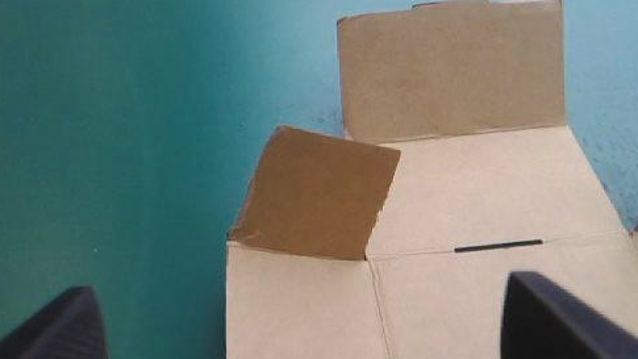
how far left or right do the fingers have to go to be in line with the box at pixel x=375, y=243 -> Right: 5.5 centimetres.
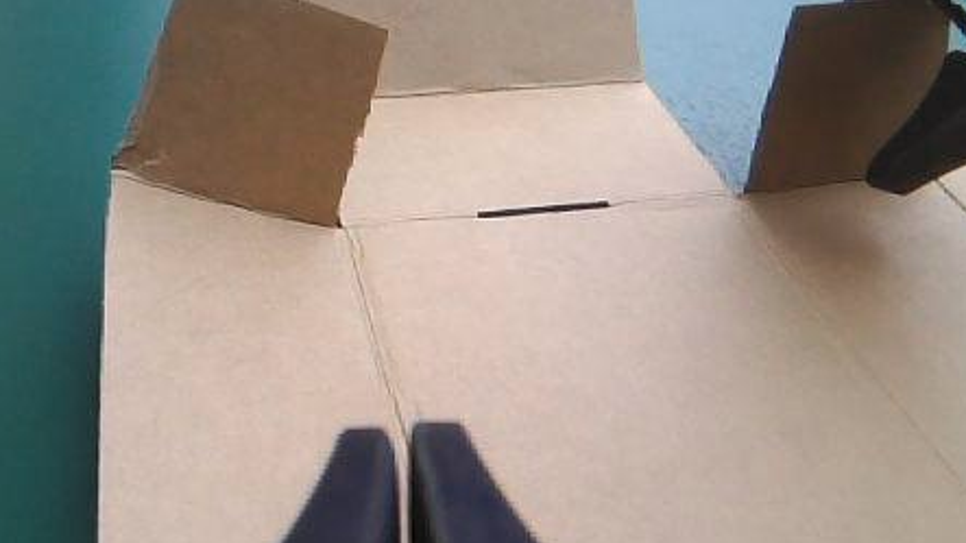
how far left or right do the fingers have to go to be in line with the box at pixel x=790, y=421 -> Right: 14.0 centimetres.
